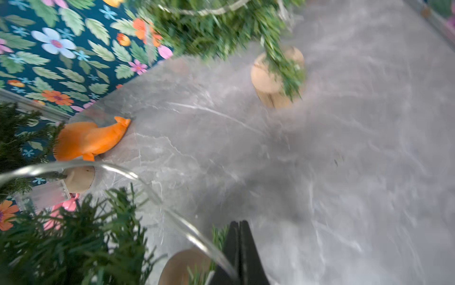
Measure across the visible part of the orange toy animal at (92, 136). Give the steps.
Real size ≈ 9.9 cm
Endpoints: (90, 122), (95, 155)
Size in pixels = √((95 - 90)² + (155 - 122)²) = 33 px
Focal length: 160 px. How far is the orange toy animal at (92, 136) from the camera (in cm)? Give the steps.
Distance from the camera = focal length × real size / size in pixels = 160 × 9.9 / 33 = 48.0 cm
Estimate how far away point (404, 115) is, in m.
0.22
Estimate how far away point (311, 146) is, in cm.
26.0
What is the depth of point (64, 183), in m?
0.41
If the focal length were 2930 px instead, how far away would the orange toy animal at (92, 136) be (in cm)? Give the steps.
Distance from the camera = focal length × real size / size in pixels = 2930 × 9.9 / 33 = 879.0 cm
